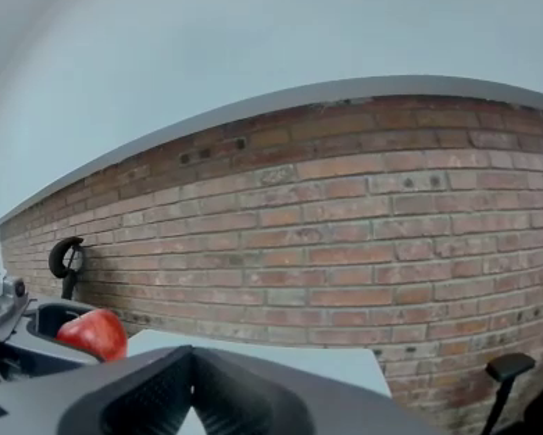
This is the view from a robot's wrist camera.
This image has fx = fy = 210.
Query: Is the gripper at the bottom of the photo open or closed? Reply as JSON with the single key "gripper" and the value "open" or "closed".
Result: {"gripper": "open"}
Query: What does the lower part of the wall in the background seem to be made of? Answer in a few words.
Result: Reddish-brown bricks with mortar
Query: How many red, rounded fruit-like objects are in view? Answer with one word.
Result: One
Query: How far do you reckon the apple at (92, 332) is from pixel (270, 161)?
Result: 56.2 cm
